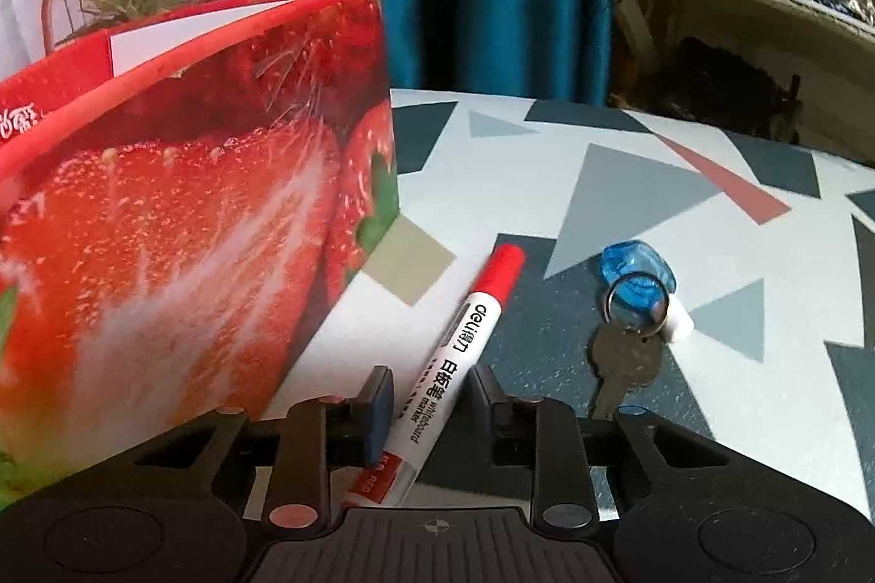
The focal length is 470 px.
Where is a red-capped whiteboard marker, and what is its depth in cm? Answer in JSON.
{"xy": [466, 328], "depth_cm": 16.9}
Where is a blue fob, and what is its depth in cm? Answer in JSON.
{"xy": [634, 272], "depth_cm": 19.6}
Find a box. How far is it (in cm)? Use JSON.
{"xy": [173, 222], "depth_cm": 10.8}
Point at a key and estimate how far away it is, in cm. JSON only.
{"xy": [625, 359], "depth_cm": 17.9}
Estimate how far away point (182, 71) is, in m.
0.10
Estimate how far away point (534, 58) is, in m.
0.47
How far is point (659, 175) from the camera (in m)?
0.30
